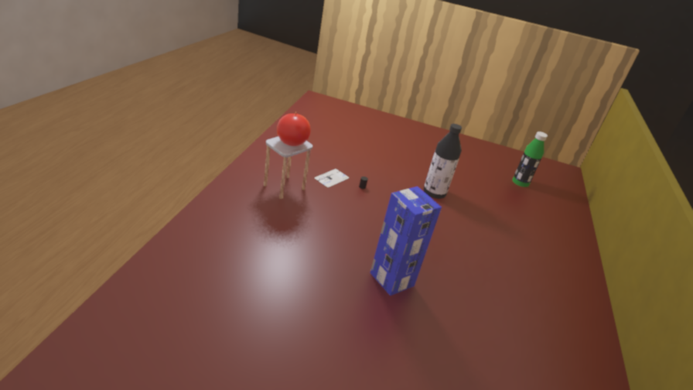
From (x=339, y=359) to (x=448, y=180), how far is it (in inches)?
25.17

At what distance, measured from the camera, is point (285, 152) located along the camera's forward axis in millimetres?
1175

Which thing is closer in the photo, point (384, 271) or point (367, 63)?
point (384, 271)

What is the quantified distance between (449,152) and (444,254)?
0.279 m

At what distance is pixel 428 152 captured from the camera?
5.192 feet

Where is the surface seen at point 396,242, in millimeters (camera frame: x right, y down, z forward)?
(99, 95, 973)

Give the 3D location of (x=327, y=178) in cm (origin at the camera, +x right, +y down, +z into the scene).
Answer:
(-5.3, -4.6, 135.7)

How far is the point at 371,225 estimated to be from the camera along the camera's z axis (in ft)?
3.992

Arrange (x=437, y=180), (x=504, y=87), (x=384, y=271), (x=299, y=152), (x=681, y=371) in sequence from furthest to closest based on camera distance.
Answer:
(x=504, y=87) > (x=437, y=180) > (x=299, y=152) > (x=384, y=271) > (x=681, y=371)

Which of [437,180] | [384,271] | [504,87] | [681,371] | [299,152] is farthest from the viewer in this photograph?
[504,87]

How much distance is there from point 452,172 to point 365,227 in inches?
11.97

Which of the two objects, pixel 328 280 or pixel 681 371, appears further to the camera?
pixel 328 280

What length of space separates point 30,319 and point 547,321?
171.1 centimetres

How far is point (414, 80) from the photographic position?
178.6cm

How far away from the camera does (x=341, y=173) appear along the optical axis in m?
1.389

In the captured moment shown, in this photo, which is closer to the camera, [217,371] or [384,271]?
[217,371]

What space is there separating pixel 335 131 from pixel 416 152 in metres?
0.271

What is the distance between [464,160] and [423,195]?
66.6 centimetres

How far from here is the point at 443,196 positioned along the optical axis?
4.496ft

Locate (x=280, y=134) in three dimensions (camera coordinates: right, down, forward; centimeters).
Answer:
(-15.8, -14.5, 117.1)

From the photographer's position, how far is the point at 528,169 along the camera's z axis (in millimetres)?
1470

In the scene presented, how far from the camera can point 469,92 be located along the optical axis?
1.749 metres

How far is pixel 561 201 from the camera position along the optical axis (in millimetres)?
1471
